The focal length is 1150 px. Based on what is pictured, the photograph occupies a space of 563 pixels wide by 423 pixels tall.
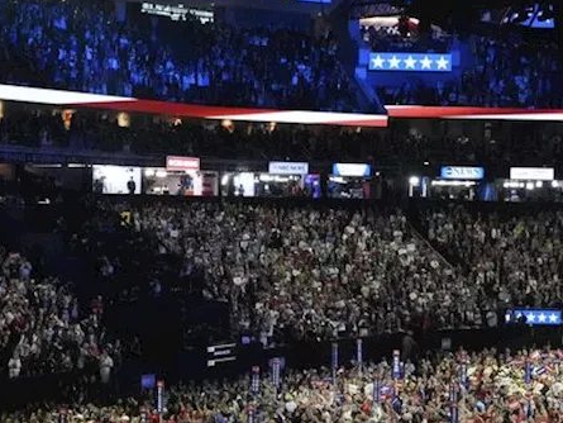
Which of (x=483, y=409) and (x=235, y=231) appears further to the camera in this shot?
(x=235, y=231)

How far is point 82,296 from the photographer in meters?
30.9

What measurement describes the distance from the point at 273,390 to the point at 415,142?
1036 inches

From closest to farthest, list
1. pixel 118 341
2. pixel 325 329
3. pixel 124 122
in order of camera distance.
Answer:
pixel 118 341
pixel 325 329
pixel 124 122

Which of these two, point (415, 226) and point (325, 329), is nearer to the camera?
point (325, 329)

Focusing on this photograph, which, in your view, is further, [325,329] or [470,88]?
[470,88]

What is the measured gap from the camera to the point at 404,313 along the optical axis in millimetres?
37413

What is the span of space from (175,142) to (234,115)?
3531mm

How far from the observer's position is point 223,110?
4189 centimetres

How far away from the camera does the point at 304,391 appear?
87.2 feet

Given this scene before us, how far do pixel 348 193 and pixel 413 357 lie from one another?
1309 centimetres

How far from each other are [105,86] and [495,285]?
16415 millimetres

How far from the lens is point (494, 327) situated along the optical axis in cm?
3996

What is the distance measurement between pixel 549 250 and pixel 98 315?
22728 millimetres

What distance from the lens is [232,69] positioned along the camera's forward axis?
41.8 meters

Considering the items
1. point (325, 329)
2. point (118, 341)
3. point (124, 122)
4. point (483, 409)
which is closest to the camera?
point (483, 409)

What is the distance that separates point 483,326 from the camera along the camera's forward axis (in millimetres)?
39722

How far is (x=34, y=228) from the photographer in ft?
109

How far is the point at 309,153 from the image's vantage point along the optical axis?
46.8 metres

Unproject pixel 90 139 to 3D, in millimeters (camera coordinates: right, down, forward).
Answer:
(-6491, -2434, 38631)

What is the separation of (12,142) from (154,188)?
9.71 meters

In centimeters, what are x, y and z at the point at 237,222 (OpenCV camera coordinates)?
(-157, 38, 4012)

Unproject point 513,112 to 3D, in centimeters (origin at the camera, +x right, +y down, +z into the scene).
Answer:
(949, -412, 4928)
